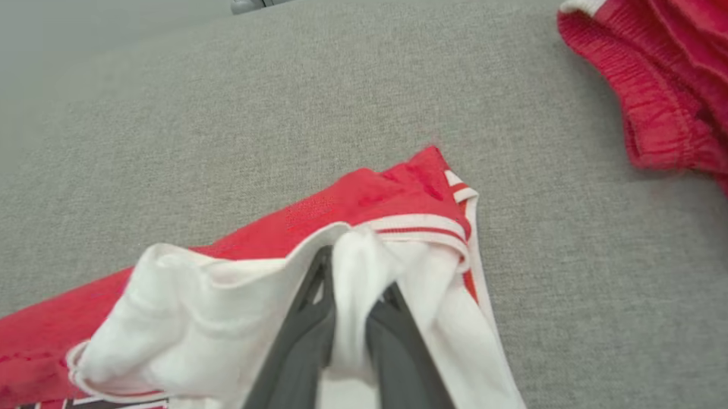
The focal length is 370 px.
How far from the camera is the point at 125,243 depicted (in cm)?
19.2

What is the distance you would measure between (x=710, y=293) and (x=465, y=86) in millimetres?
136

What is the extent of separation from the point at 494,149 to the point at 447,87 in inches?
1.87

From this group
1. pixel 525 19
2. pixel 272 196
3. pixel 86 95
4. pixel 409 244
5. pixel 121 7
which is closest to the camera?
pixel 409 244

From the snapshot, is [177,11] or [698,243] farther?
[177,11]

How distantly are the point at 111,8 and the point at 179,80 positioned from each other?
47.0cm

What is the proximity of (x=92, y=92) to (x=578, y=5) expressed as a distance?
1.071ft

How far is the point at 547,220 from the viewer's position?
6.36 inches

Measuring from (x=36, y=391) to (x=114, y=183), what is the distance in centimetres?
11.9

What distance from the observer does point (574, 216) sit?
0.16 meters

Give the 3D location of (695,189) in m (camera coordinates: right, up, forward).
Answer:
(0.133, 0.006, 0.158)

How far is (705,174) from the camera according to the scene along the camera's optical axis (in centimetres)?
16.0

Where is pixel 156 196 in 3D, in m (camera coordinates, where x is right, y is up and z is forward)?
(-0.118, 0.004, 0.205)

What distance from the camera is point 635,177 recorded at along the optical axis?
0.17 meters

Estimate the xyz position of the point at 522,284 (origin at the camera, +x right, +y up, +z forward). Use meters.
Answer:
(0.062, -0.031, 0.151)

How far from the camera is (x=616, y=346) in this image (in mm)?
136

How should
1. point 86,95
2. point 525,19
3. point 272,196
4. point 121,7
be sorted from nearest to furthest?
point 272,196, point 525,19, point 86,95, point 121,7

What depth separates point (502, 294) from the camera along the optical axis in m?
0.15

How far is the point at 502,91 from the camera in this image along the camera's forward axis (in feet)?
0.66

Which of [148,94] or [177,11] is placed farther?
[177,11]

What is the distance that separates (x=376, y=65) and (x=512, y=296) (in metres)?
0.15

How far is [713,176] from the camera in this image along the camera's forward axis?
15.8cm

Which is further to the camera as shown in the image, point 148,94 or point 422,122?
point 148,94
